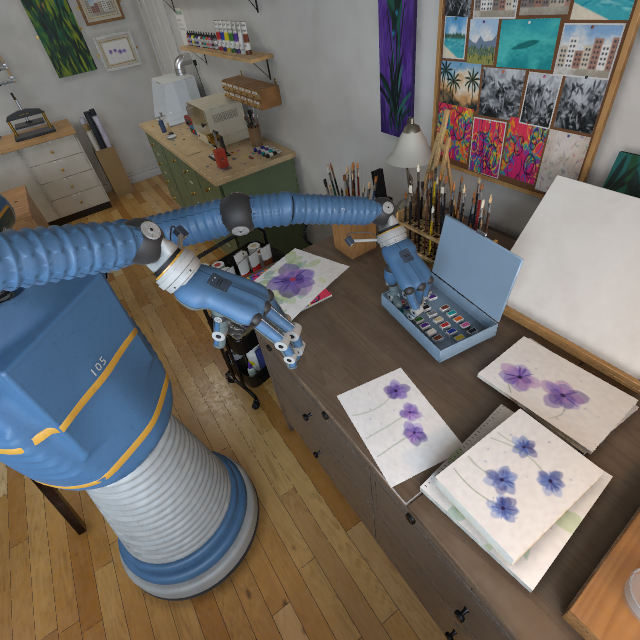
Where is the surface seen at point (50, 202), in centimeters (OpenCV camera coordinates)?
(-290.8, -126.8, 426.3)

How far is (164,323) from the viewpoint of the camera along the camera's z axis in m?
2.944

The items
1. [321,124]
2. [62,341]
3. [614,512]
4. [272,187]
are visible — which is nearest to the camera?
[614,512]

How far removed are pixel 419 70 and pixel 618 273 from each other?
110.8 cm

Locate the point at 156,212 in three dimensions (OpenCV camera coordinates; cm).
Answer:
(-181.6, -119.4, 438.8)

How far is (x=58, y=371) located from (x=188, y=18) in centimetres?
350.1

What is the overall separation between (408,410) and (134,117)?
523.7cm

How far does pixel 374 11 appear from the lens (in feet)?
5.355

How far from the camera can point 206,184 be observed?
2833mm

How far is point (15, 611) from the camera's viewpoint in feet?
5.467

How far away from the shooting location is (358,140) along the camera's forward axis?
2.110 meters

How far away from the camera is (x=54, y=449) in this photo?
956 mm

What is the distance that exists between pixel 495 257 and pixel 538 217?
9.54 inches

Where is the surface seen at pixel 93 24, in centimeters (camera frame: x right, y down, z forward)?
(-236.7, -308.8, 412.8)

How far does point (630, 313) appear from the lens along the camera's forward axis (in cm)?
99.0

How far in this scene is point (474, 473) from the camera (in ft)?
2.683

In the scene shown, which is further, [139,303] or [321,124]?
[139,303]

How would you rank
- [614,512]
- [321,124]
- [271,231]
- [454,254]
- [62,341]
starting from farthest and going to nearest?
[271,231], [321,124], [454,254], [62,341], [614,512]

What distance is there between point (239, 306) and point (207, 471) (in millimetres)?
1027

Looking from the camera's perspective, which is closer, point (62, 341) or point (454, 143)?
point (62, 341)

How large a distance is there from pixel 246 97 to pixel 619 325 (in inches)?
100.89

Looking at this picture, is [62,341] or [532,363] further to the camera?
[532,363]

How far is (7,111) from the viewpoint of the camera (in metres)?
4.128
